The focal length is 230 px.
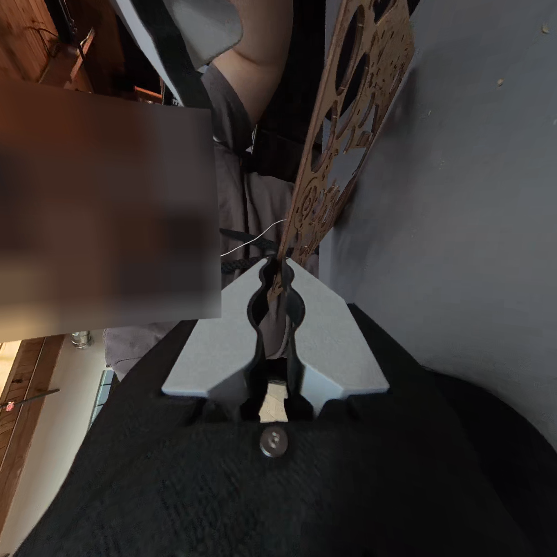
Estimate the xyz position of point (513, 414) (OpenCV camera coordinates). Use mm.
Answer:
(104, 60, 103)

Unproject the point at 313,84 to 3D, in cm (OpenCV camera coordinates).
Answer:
(16.1, -88.4, 106.6)

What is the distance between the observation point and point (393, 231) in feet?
0.65

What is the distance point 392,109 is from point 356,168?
57mm

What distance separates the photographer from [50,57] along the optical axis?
10.369ft

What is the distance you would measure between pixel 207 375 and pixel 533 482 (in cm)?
12.7

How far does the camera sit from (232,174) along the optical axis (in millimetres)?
379

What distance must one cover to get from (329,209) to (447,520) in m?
0.22

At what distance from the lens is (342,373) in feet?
0.22

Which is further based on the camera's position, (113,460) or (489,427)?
(489,427)

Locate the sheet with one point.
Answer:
(346,144)

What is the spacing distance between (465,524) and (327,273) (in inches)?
10.09

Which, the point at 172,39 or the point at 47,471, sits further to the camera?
the point at 47,471

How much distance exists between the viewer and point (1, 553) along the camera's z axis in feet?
9.83

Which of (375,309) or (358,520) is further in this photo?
(375,309)

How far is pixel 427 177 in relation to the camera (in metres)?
0.17

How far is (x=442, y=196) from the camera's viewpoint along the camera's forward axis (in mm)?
159

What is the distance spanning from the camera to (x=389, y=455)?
48mm
